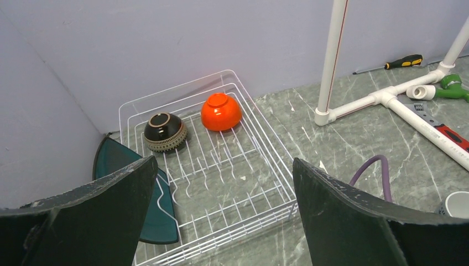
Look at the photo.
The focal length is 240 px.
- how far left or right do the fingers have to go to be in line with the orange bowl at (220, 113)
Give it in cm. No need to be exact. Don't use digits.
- Three centimetres to the left.
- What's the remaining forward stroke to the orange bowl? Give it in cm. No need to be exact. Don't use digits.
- Thirty-three centimetres.
